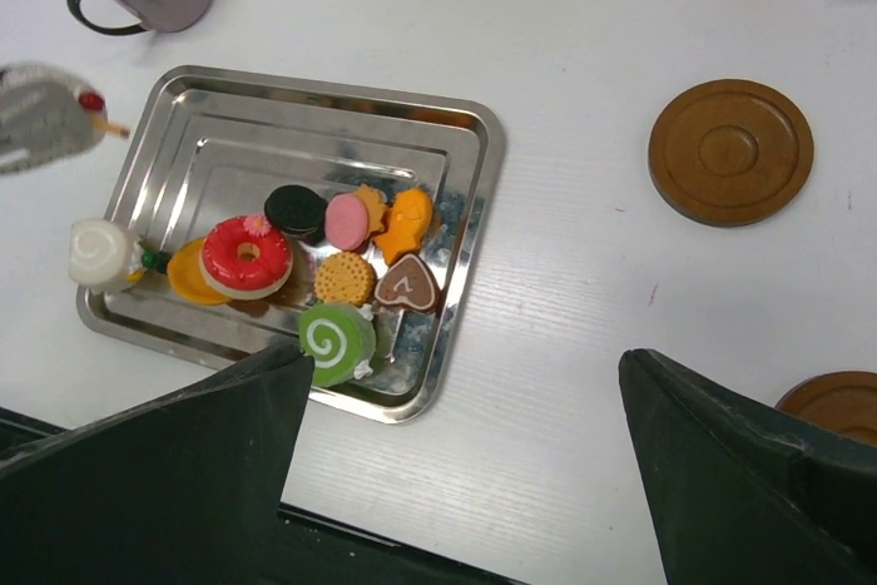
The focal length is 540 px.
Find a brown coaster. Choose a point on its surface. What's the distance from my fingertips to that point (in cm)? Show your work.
Where the fingertips would meet: at (463, 348), depth ≈ 14.9 cm
Brown coaster: at (732, 147), depth ≈ 38.3 cm
Ahead = object depth − fingertip depth = 38.3 − 14.9 = 23.4 cm
Right of the fingertips ≈ 18.8 cm
Down from the fingertips ≈ -11.4 cm
Straight-line distance = √(ahead² + right² + down²) = √(23.4² + 18.8² + (-11.4)²) = 32.1 cm
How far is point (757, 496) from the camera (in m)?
0.08
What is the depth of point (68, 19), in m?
0.57
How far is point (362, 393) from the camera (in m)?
0.41
